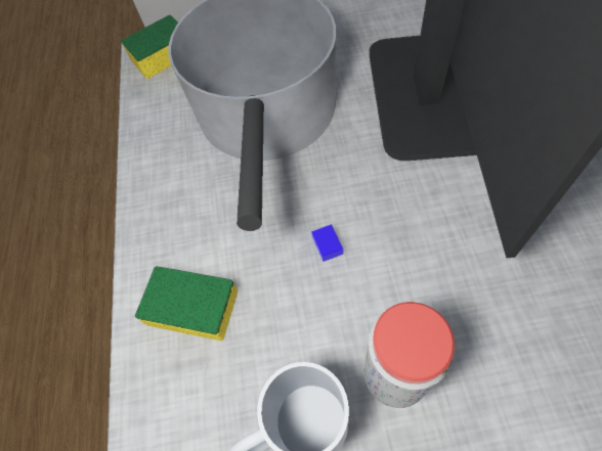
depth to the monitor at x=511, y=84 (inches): 14.5
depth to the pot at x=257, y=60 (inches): 26.3
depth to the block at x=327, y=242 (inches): 19.7
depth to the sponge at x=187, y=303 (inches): 18.3
